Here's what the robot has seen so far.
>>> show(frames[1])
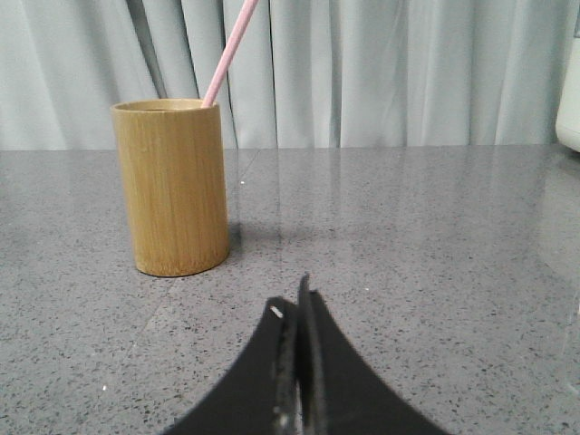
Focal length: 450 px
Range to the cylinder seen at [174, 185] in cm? 32.9 cm
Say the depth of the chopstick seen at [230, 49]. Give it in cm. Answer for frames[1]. 32.2 cm
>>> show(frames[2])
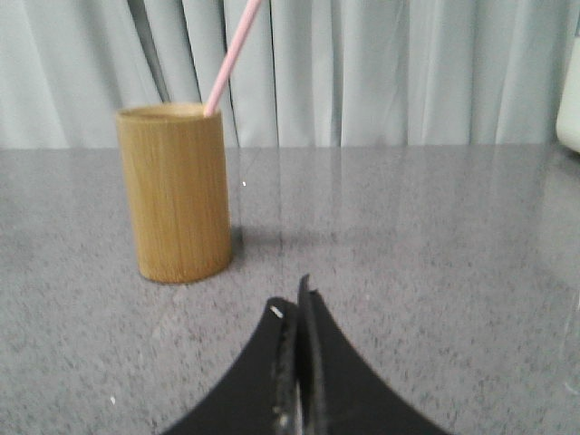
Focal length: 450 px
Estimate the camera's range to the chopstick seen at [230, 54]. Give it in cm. 32.2 cm
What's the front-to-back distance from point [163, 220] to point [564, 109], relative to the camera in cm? 28.7 cm
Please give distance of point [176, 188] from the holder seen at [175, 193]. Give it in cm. 0.4 cm
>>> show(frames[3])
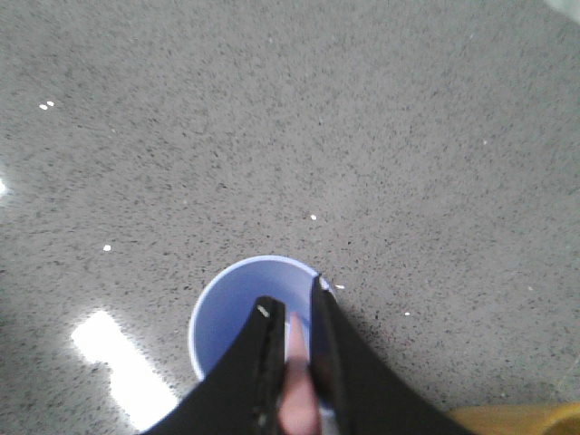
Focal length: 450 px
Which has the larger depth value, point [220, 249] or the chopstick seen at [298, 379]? point [220, 249]
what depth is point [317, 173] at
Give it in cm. 39.1 cm
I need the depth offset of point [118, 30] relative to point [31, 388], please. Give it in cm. 14.6 cm
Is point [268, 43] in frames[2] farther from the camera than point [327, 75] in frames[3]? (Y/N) Y
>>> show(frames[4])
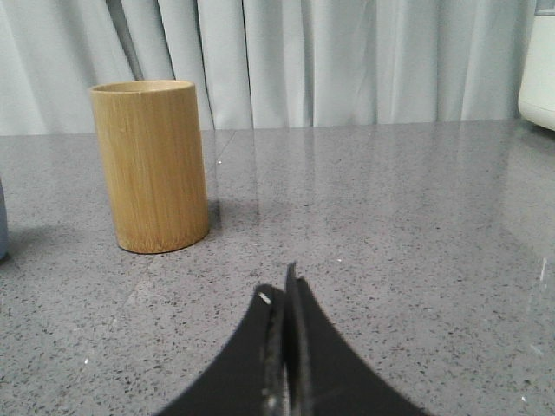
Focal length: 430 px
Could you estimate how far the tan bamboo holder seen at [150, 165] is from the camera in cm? 32.3 cm
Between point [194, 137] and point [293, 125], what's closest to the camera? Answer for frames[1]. point [194, 137]
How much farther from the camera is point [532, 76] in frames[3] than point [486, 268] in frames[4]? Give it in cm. 13.6 cm
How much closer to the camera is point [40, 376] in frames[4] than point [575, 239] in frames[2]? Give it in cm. 17.9 cm
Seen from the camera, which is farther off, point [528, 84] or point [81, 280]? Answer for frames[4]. point [528, 84]
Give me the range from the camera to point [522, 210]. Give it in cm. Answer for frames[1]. 46.8 cm
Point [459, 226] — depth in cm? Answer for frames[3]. 37.2 cm
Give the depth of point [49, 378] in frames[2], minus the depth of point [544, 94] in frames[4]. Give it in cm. -31.4 cm
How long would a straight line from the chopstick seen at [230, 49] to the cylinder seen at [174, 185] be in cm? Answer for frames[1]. 10.6 cm
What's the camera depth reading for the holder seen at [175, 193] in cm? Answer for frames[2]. 33.3 cm
